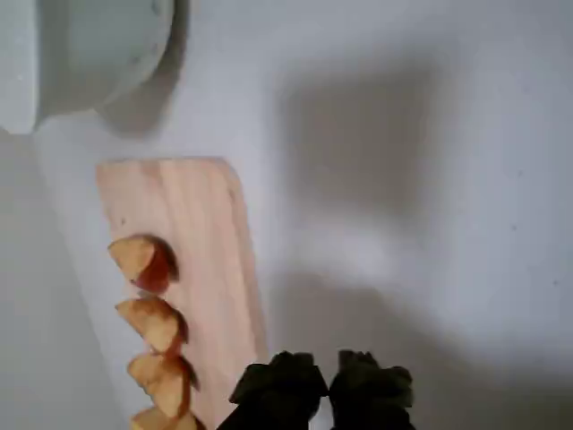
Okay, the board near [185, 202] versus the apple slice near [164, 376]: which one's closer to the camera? The board.
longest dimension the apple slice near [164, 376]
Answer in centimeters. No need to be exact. Roughly 4cm.
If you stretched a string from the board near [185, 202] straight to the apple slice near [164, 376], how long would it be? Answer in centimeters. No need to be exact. Roughly 9cm.
